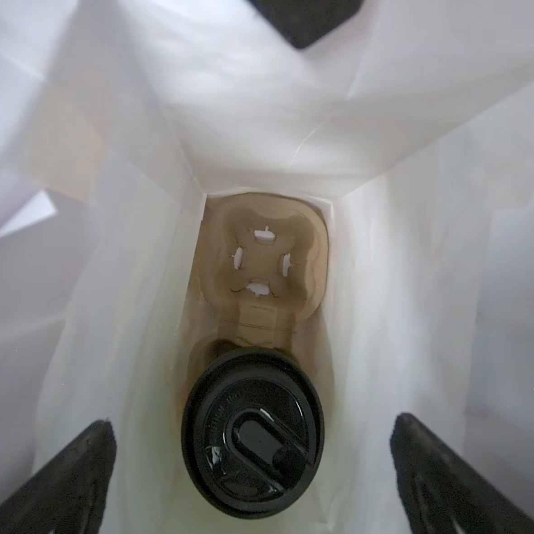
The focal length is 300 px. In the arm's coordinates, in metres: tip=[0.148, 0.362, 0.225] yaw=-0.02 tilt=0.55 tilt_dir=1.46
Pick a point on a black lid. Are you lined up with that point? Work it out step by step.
Black lid: pixel (253, 424)
Spot straight below the gripper: (240, 359)
Offset right in the picture ≈ 0.007 m
Offset up in the picture ≈ -0.033 m
Picture right, in the arm's axes = (cos(yaw), sin(yaw)) = (cos(-0.02), sin(-0.02)) = (1.000, -0.020)
Picture up, in the arm's axes = (-sin(yaw), cos(yaw)) = (0.020, 1.000)
Move = offset right · picture right + offset up · picture up = 0.007 · (1.000, -0.020) + (-0.033) · (0.020, 1.000) = (0.006, -0.033) m
Target = tip + move = (0.148, 0.362) + (0.006, -0.033) = (0.154, 0.329) m
Length of the move = √(0.006² + (-0.033)²) = 0.034 m
Lined up (within 0.02 m)? 0.034 ≥ 0.02, so no
